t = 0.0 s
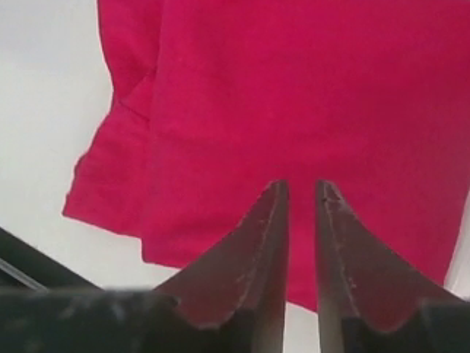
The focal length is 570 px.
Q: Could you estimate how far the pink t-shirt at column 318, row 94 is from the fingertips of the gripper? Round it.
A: 17 cm
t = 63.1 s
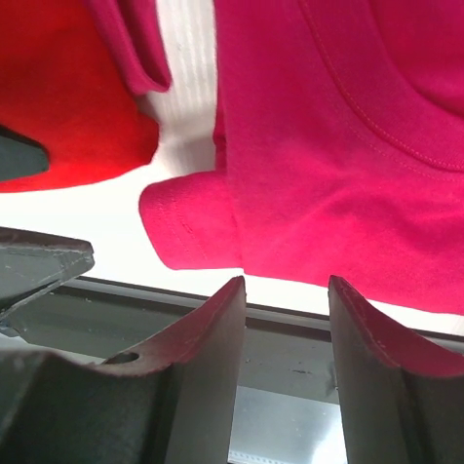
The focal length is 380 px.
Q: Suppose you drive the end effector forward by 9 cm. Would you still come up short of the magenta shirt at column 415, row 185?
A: No
